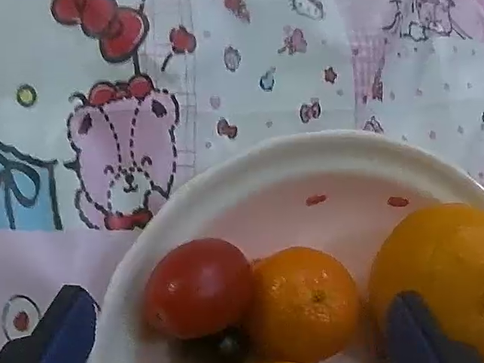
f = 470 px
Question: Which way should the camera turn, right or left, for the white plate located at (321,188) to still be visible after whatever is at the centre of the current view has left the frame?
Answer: Right

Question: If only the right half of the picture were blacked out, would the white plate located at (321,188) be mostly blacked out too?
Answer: Yes

